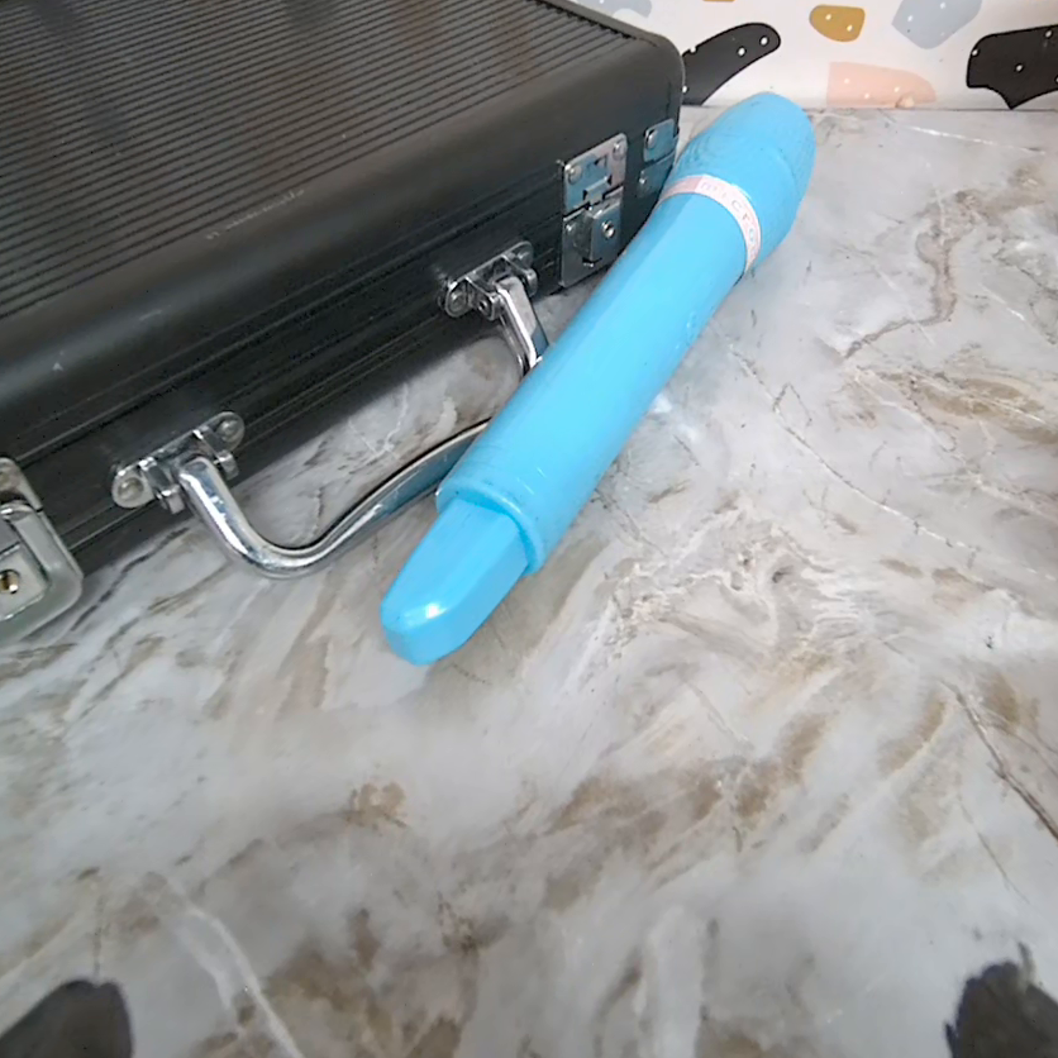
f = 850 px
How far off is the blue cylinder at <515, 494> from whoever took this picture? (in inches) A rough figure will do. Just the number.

8

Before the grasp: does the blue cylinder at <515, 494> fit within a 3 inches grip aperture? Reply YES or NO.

YES.

